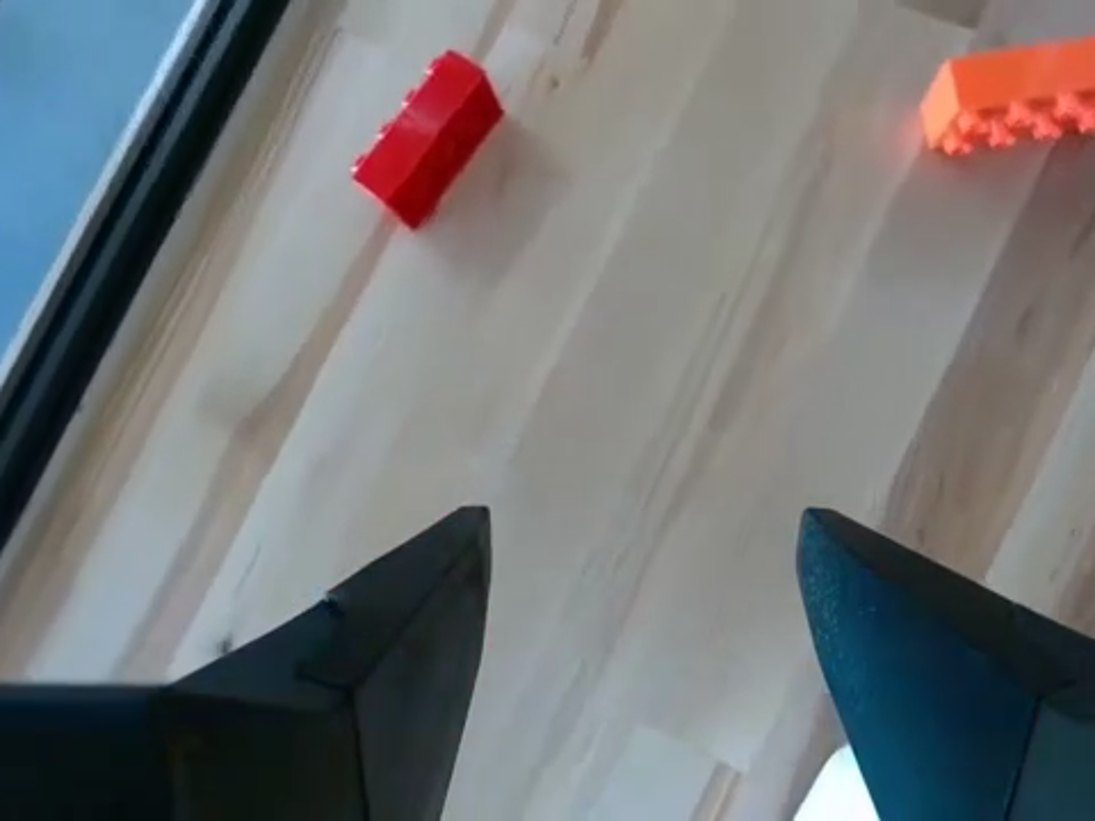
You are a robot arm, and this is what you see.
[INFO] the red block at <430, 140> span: 6.1 cm
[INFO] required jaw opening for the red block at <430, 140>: 3.1 cm
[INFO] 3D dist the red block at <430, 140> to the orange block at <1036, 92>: 21.4 cm
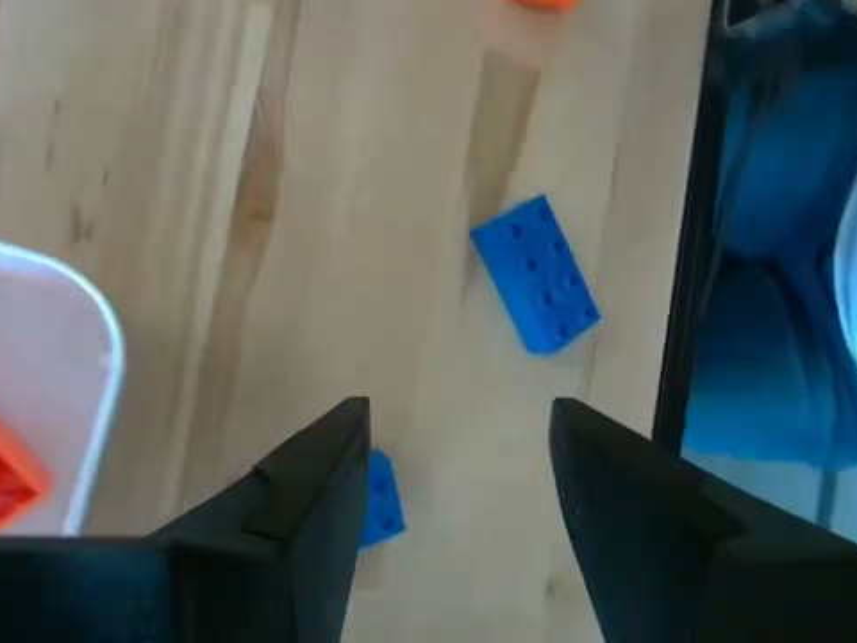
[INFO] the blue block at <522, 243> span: 6.2 cm
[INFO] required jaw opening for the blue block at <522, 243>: 3.5 cm
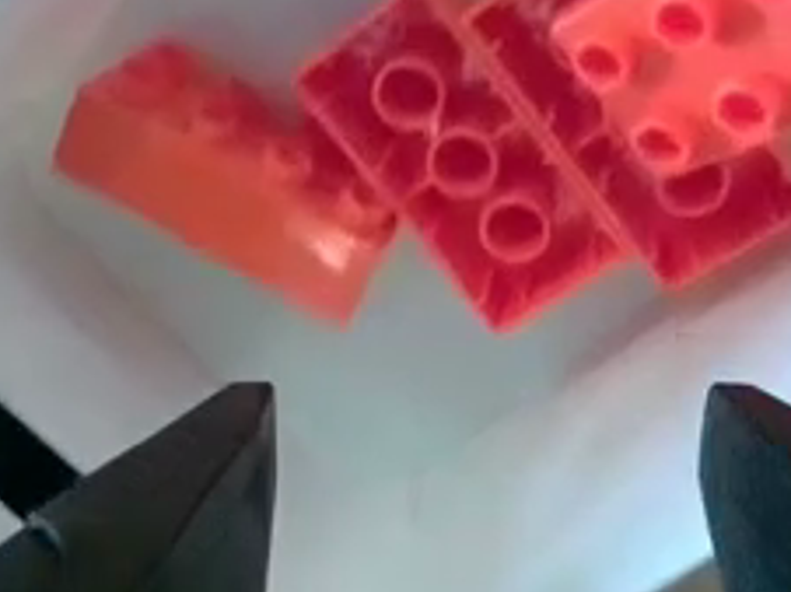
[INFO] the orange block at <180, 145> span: 6.3 cm
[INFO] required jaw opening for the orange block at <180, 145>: 3.2 cm
